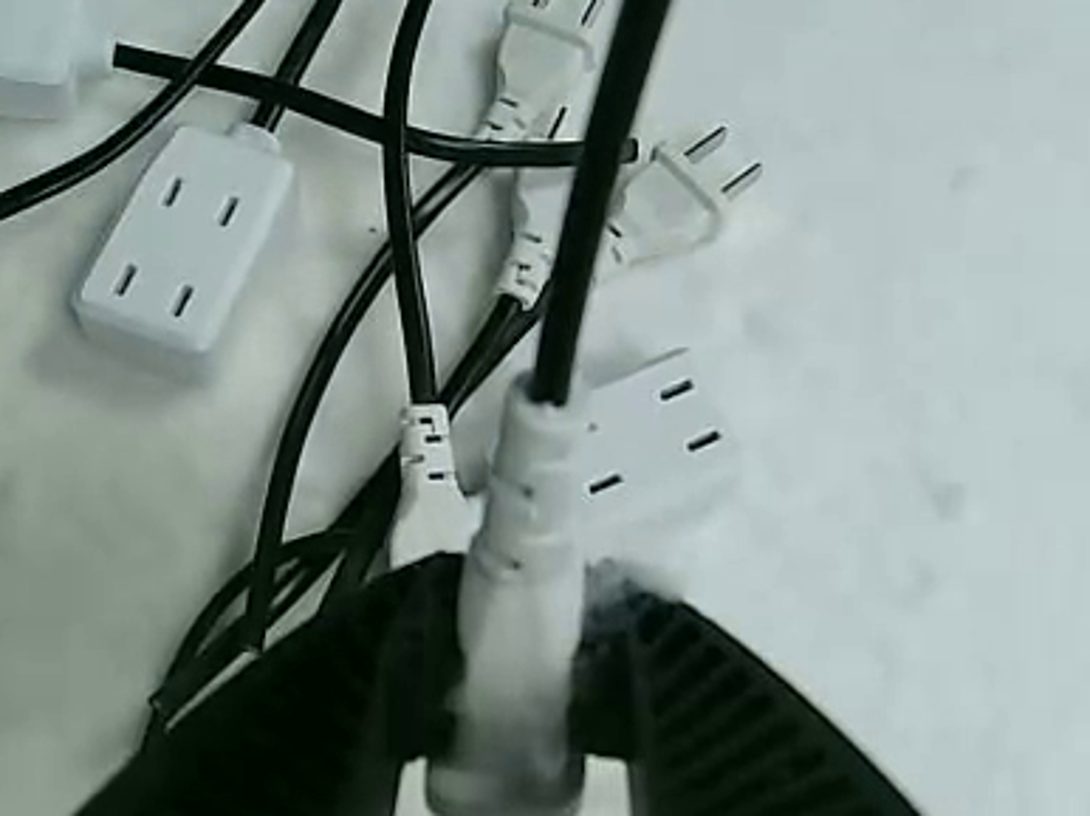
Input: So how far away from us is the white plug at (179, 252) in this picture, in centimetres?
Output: The depth is 25 cm.
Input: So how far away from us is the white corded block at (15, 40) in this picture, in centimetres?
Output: The depth is 28 cm.
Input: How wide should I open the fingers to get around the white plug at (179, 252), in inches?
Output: Probably around 1 in.
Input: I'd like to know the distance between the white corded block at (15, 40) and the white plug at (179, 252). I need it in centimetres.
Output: The distance is about 7 cm.
